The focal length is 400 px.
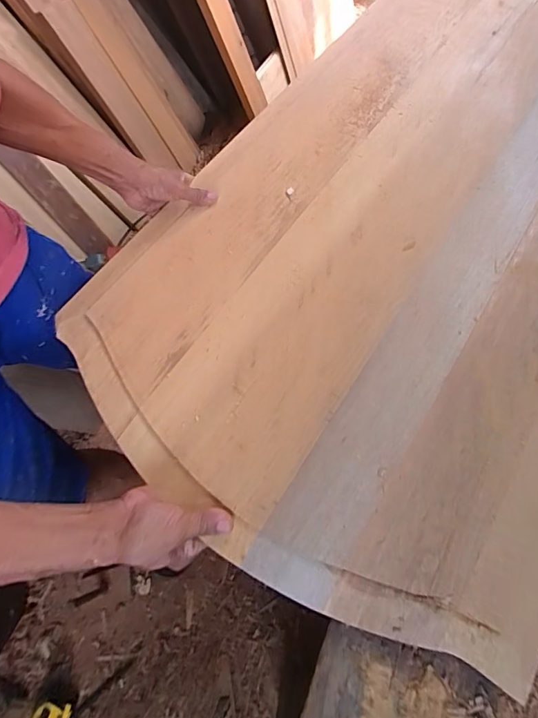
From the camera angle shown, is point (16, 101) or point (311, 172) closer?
point (16, 101)

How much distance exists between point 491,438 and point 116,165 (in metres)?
0.60

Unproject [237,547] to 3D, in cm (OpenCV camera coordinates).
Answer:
(-2.4, 19.1, 50.9)

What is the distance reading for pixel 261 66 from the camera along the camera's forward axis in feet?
4.42

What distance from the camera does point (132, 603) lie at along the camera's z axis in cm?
108.5

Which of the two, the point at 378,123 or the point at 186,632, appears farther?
the point at 186,632

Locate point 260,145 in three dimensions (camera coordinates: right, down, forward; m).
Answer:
(-0.014, -0.378, 0.642)

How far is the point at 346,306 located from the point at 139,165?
1.162ft

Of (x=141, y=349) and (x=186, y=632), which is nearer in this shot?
(x=141, y=349)

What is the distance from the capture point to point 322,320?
21.43 inches

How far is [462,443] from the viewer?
47.4 centimetres

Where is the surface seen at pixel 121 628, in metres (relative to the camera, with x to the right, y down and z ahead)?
(-0.291, 0.543, 1.084)

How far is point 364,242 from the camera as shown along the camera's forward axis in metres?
0.56

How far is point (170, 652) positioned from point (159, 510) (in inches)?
28.31

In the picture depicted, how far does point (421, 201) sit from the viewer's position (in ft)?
1.85

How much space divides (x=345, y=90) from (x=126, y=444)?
2.224 feet

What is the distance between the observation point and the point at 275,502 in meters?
0.50

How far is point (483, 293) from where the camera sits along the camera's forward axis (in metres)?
0.51

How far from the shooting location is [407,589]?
0.46 metres

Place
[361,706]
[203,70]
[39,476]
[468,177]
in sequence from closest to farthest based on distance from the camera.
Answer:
[361,706]
[468,177]
[39,476]
[203,70]

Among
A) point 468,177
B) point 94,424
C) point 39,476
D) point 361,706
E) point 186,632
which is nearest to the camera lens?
point 361,706

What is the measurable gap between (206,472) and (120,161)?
0.42 metres

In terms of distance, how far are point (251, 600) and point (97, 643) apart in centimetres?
32.6
